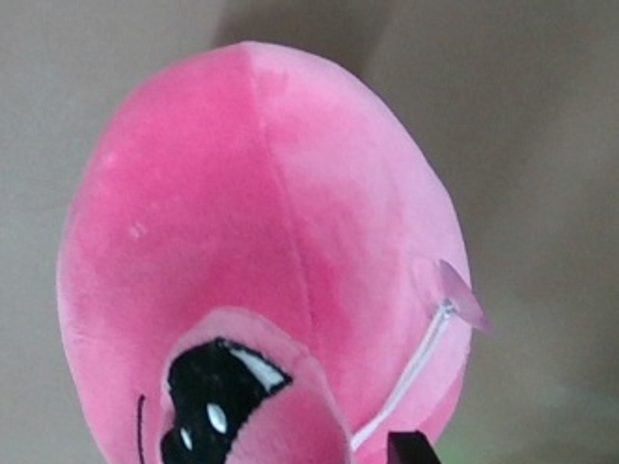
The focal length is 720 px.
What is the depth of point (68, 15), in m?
0.568
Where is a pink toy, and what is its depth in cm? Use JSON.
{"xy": [269, 310], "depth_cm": 18.9}
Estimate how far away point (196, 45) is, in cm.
57.9
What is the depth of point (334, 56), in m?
0.583
